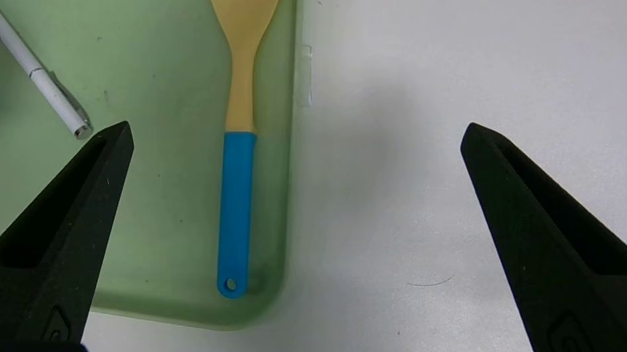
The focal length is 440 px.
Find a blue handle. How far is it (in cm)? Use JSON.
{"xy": [235, 207], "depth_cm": 20.2}
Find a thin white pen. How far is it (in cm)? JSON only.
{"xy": [78, 126], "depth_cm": 23.2}
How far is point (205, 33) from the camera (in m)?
0.227
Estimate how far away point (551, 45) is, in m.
0.194
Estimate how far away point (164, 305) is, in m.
0.226
